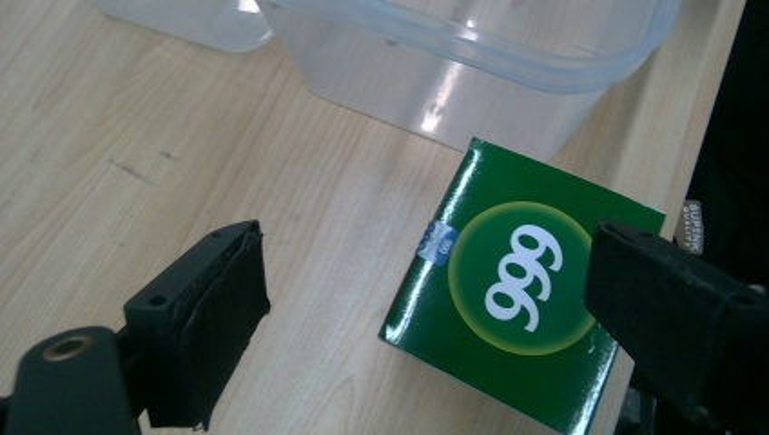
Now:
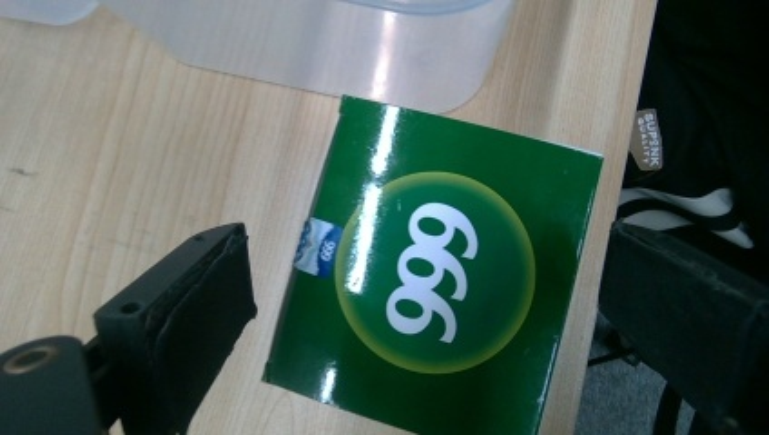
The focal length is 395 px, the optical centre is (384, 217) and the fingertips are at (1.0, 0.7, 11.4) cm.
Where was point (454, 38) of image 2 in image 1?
[546, 112]
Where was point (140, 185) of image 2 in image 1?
[260, 182]
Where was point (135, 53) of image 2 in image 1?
[278, 80]
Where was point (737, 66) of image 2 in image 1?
out of view
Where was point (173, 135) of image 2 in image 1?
[295, 147]
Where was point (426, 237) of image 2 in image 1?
[523, 249]
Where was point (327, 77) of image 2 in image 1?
[431, 123]
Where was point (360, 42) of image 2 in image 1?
[464, 99]
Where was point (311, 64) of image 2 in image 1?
[419, 110]
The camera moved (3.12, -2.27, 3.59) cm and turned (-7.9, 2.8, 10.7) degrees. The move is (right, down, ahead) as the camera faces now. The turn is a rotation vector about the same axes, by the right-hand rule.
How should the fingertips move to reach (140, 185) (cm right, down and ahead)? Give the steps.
In image 1: (260, 182)
Lens distortion: small
Without the rotation = (260, 182) rotated by (7.9, -2.8, -10.7) degrees = (226, 152)
Disparity in x = 226 - 140 = 86 px
Pixels from centre = 226 - 384 = -158 px
Depth = (focal length * move right - pixels from centre * move ahead) / disparity = (395 * 3.12 - (-158) * 3.59) / 86 = (1232.4 - (-567.22)) / 86 = 1799.62 / 86 = 20.9 cm
Right of the camera = (x - centre x) * depth / focal length = (140 - 384) * 20.9 / 395 = -12.9 cm
Down from the camera = (y - centre y) * depth / focal length = (185 - 217) * 20.9 / 395 = -1.7 cm
From the fingertips = (right, down, depth) - fingertips = (-12.9, -1.7, 20.9) - (1.0, 0.7, 11.4) = (-13.9, -2.4, 9.5) cm
If I closed now, would that point be between the fingertips? no
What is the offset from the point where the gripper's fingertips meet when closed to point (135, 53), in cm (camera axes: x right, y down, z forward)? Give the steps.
In image 1: (278, 80)
Lens distortion: small
Without the rotation = (278, 80) rotated by (7.9, -2.8, -10.7) degrees = (220, 39)
Disparity in x = 220 - 135 = 85 px
Pixels from centre = 220 - 384 = -164 px
Depth = (focal length * move right - pixels from centre * move ahead) / disparity = (395 * 3.12 - (-164) * 3.59) / 85 = (1232.4 - (-588.76)) / 85 = 1821.16 / 85 = 21.4 cm
Right of the camera ≈ -13.7 cm
Down from the camera ≈ -9.0 cm
From the fingertips = (right, down, depth) - fingertips = (-13.7, -9.0, 21.4) - (1.0, 0.7, 11.4) = (-14.7, -9.7, 10.0) cm
If I closed now, would that point be between the fingertips? no
